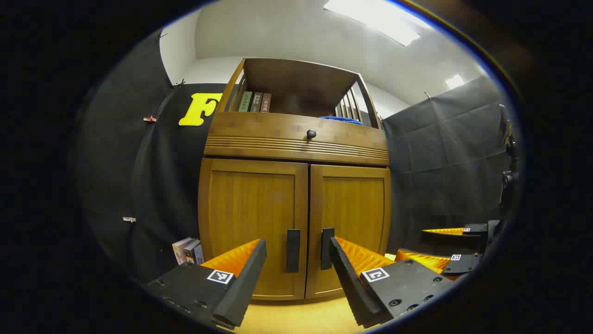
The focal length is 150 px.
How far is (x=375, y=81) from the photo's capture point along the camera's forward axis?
1652 mm

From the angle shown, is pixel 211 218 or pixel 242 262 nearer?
pixel 242 262

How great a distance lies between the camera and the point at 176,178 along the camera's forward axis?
669 millimetres

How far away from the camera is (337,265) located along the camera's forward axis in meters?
0.104

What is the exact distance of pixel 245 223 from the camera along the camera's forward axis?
0.334 m

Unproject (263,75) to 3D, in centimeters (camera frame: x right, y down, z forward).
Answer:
(-16.1, -56.6, 64.0)

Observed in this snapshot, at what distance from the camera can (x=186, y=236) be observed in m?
0.618

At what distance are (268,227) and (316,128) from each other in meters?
0.335

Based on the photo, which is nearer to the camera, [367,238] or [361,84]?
[367,238]

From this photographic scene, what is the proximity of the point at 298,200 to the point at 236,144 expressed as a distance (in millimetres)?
231

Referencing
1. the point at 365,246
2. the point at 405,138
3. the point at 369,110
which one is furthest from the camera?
the point at 405,138

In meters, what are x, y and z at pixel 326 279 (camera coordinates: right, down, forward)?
(0.104, 0.389, 0.331)

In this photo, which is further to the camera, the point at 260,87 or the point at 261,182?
the point at 260,87

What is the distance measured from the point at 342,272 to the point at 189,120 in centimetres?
108.1

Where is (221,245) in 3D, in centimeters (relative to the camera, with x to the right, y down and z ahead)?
(-18.7, 22.8, 30.6)

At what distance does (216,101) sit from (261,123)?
2.482 feet

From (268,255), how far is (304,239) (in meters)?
0.108

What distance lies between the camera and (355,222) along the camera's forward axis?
385mm

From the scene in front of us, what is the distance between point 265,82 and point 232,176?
0.666 metres

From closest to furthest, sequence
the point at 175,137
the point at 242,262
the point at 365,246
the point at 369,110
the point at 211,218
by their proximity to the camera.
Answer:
the point at 242,262 < the point at 211,218 < the point at 365,246 < the point at 369,110 < the point at 175,137

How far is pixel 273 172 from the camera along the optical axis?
36.6 cm

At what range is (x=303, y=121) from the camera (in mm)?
418

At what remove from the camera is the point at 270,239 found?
33.7 centimetres
